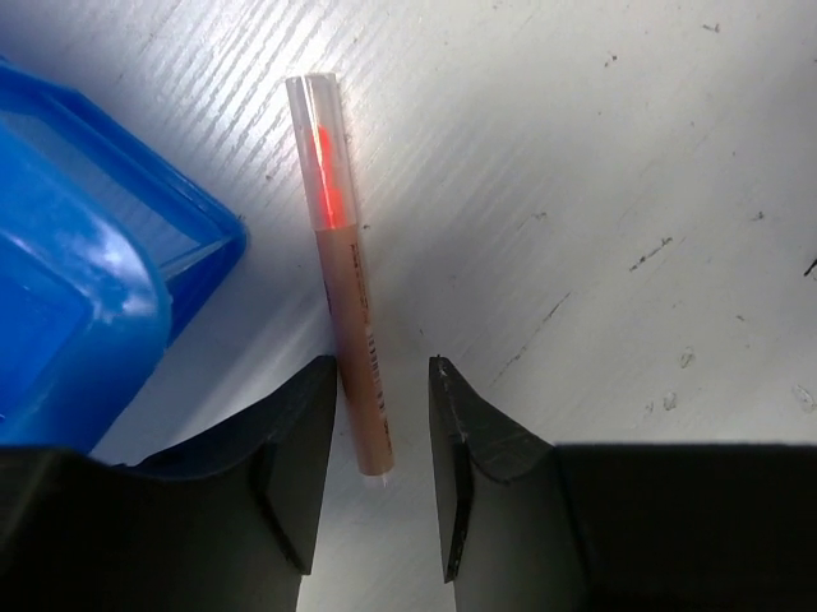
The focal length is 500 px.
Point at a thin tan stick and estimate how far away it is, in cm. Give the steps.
Pixel: (351, 332)
Endpoints: (310, 74), (377, 476)
Apparent size = sqrt((377 - 310)^2 + (476 - 74)^2) = 408 px
True size ≈ 11.8 cm
Distance from the camera = focal length * true size / apparent size = 500 * 11.8 / 408 = 14.5 cm
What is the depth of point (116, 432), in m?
0.148
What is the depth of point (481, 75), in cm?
13.5
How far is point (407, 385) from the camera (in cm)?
15.6
